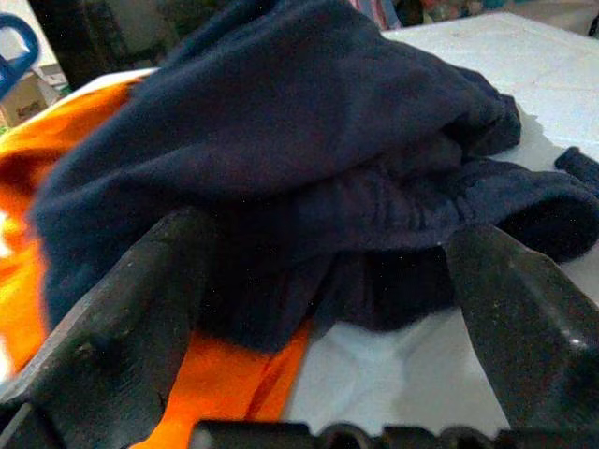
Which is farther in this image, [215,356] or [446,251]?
[215,356]

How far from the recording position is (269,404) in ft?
0.426

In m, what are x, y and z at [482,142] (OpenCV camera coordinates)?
(0.115, -0.049, 0.238)

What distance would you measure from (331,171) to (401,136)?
0.038m

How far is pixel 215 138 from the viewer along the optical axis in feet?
0.361

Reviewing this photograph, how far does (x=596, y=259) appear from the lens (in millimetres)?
156

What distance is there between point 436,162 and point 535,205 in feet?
0.146

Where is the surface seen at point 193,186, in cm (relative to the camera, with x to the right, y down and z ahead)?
(-2.7, -0.9, 9.9)

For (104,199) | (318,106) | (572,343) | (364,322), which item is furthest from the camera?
(364,322)

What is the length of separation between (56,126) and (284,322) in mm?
124

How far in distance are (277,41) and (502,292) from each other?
106 millimetres

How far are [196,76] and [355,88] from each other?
0.057 m

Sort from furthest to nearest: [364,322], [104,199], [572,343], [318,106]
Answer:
[364,322] → [318,106] → [104,199] → [572,343]

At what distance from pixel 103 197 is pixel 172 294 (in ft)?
0.111

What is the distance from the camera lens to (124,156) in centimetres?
10.3

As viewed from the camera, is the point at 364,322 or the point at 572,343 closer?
the point at 572,343

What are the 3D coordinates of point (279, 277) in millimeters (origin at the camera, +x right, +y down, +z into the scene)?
(-7, 20, 136)

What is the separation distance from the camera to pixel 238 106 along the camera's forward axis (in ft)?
0.390

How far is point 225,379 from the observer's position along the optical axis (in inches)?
5.18

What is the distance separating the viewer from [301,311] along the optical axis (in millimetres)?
140

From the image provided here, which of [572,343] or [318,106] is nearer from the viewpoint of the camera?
[572,343]

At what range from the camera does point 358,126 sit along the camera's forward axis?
0.129m

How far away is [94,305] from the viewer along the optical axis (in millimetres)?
63
